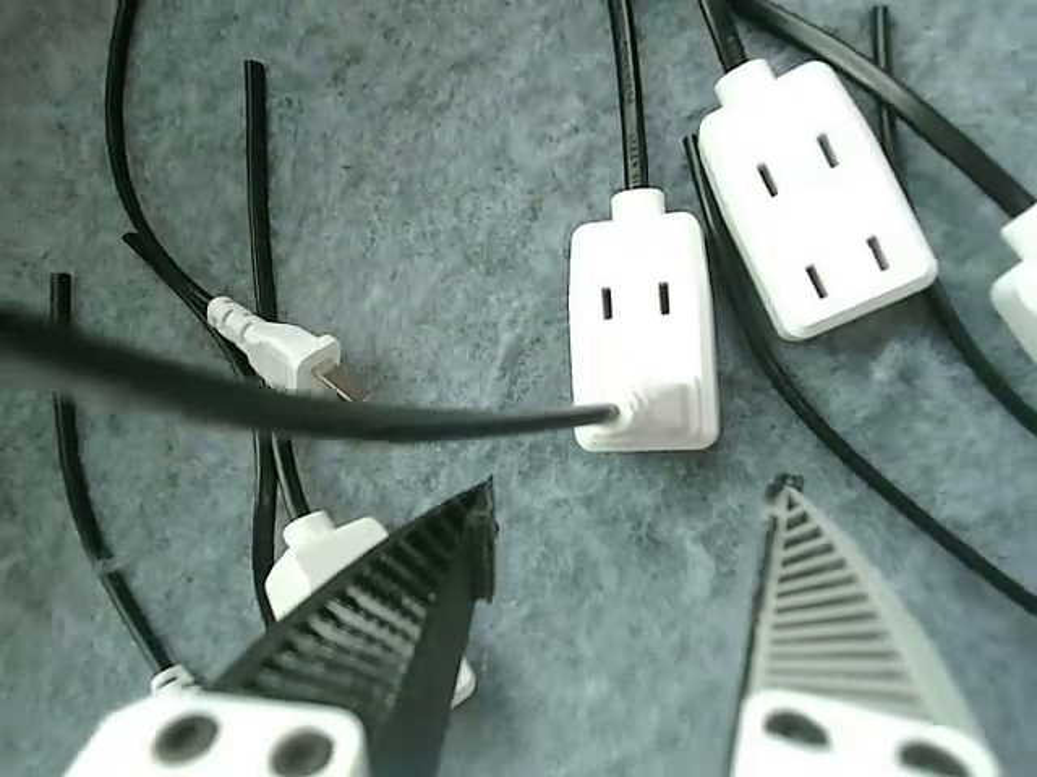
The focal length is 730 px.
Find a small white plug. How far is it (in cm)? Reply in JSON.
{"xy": [300, 363], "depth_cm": 17.3}
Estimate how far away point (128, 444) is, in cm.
21.6
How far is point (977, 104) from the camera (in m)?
0.150
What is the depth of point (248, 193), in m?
0.201
